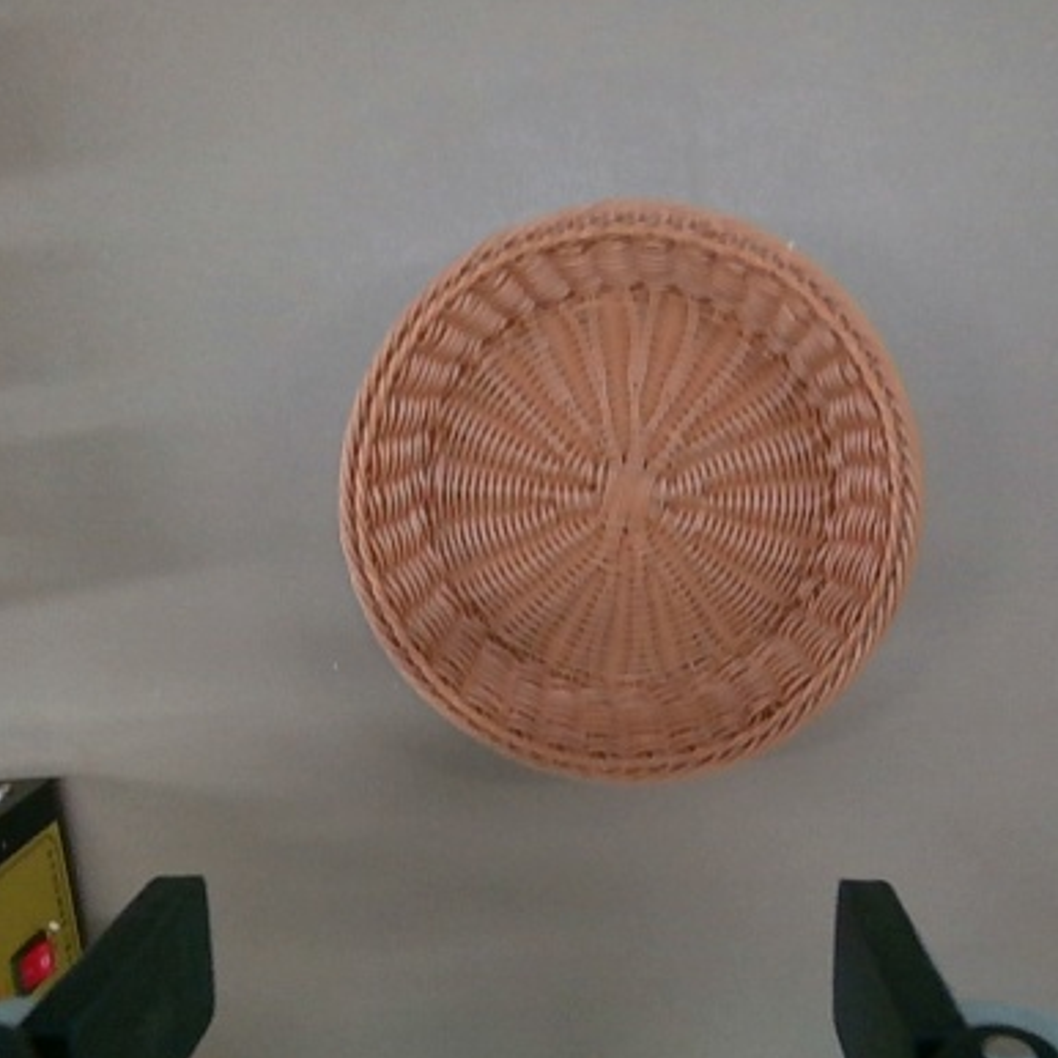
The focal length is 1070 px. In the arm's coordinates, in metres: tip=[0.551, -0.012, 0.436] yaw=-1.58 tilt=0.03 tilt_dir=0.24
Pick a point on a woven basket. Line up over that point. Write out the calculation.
Woven basket: at (631, 464)
Going straight down, the gripper lands at: (590, 547)
Gap right in the image: about 0.024 m
Gap up in the image: about 0.045 m
Image right, in the arm's axes = (cos(yaw), sin(yaw)) = (cos(-1.58), sin(-1.58)) = (-0.009, -1.000)
Image up, in the arm's axes = (-sin(yaw), cos(yaw)) = (1.000, -0.009)
Move = gap right * image right + gap up * image up = 0.024 * (-0.009, -1.000) + 0.045 * (1.000, -0.009) = (0.045, -0.024) m
Goal = tip + move = (0.551, -0.012) + (0.045, -0.024) = (0.596, -0.036) m
Length of the move = sqrt(0.045^2 + (-0.024)^2) = 0.051 m
Already lined up (within 0.02 m)? 0.051 >= 0.02, so no
